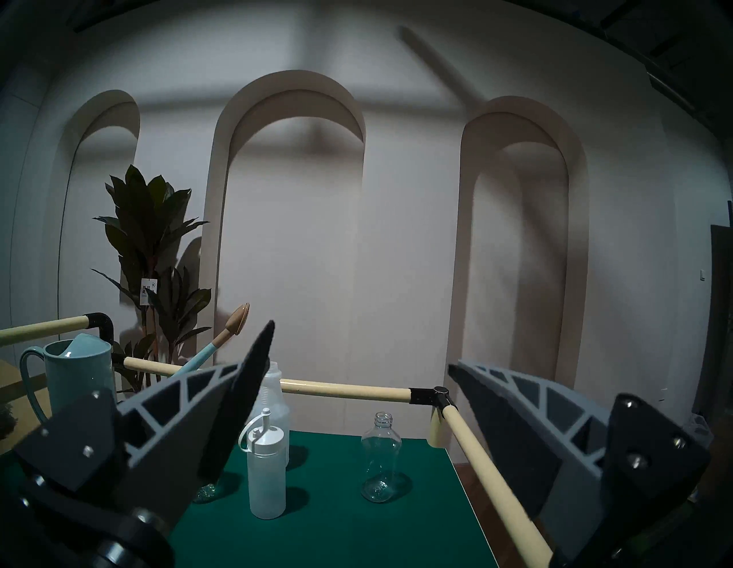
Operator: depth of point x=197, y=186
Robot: Depth: 1.36 m.
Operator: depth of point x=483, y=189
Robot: Depth: 1.60 m.
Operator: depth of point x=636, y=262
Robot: Depth: 1.42 m.
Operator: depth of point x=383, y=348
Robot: Depth: 1.41 m.
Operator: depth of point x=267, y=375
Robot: Depth: 0.44 m.
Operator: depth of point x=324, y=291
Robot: Depth: 1.58 m.
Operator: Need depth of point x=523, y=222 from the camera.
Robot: 1.61 m from the camera.
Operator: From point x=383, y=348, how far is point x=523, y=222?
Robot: Estimated: 1.13 m.
